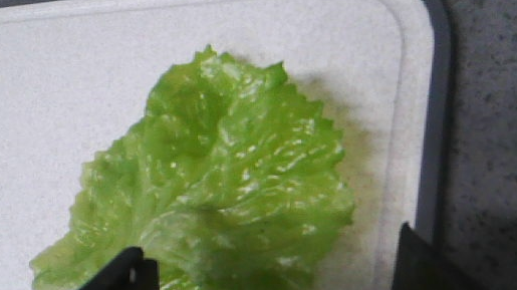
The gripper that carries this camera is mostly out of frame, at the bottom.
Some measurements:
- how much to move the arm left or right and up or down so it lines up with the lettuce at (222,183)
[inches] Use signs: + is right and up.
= [-0.6, 0.2]
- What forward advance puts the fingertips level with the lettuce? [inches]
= 1.6
